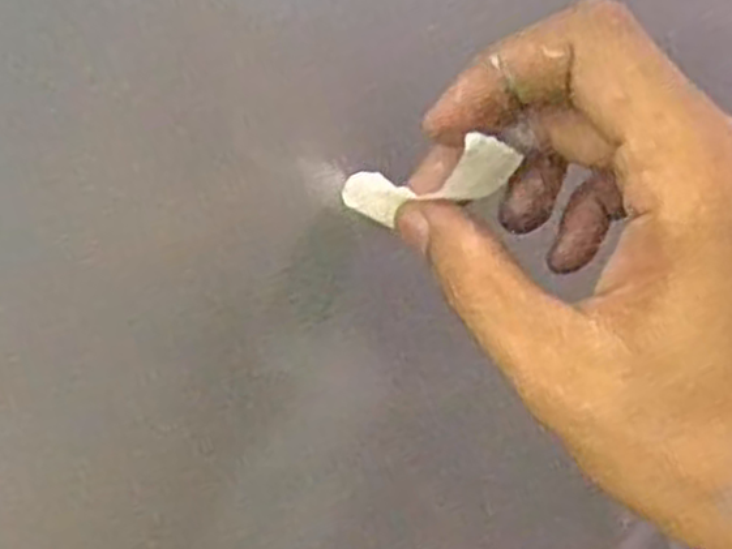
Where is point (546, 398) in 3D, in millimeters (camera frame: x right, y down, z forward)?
(43, 30, 242)

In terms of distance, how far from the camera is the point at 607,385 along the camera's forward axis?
0.23 metres

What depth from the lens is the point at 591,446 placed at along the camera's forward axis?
0.781 ft

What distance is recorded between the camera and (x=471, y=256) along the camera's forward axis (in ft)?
0.85

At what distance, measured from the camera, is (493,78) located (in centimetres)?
24.4

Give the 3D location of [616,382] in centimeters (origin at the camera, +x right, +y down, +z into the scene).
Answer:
(5.7, 2.5, 23.0)

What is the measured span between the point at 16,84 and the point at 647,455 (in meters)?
1.68

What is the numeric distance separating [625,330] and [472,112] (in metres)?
0.07

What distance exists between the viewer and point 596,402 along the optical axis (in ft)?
0.77

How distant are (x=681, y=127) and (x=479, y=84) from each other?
0.05m

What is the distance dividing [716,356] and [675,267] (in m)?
0.02

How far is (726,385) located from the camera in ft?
0.72

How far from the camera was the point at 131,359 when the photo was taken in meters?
1.26

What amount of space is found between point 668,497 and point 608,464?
16mm

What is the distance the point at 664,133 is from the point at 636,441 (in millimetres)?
70

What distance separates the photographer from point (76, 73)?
1833 mm

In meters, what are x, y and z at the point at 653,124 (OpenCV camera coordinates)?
(0.062, -0.032, 0.221)

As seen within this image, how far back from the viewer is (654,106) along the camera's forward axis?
222 millimetres
